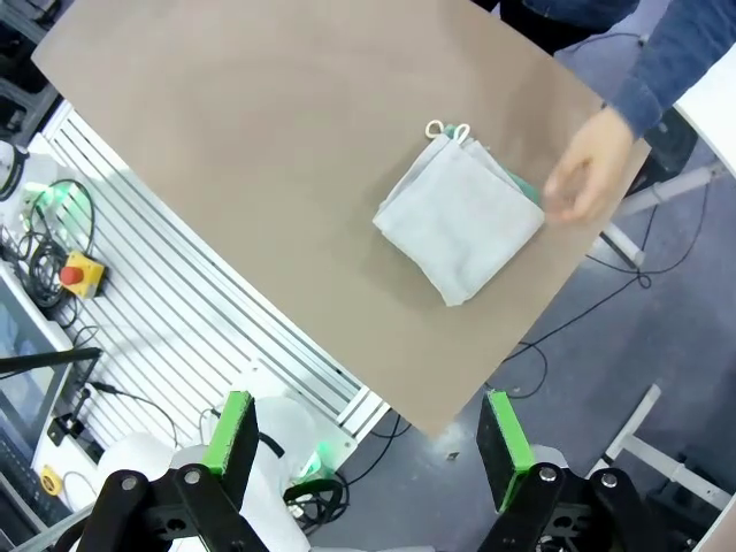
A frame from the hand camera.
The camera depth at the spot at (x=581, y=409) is one hundred forty-two centimetres.
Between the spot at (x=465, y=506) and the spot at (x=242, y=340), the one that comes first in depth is the spot at (x=242, y=340).
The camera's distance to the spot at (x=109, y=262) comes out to seventy-five centimetres.
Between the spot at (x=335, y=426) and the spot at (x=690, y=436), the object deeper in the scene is the spot at (x=690, y=436).
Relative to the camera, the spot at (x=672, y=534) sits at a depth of one hundred fourteen centimetres.
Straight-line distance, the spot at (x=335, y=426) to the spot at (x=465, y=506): one hundred eight centimetres.
